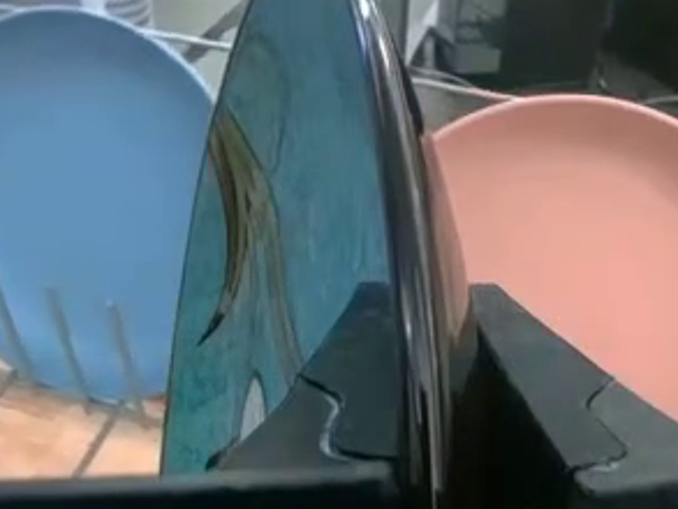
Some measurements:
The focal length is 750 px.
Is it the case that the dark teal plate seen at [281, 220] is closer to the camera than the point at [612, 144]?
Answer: yes
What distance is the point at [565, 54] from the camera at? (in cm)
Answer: Its depth is about 220.6 cm.
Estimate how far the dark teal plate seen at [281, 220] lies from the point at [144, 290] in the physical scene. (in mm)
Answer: I get 263 mm.
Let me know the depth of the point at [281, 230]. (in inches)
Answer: Around 6.1 in.
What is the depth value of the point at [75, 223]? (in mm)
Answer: 413 mm or so.
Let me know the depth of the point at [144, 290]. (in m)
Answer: Estimated at 0.401 m.
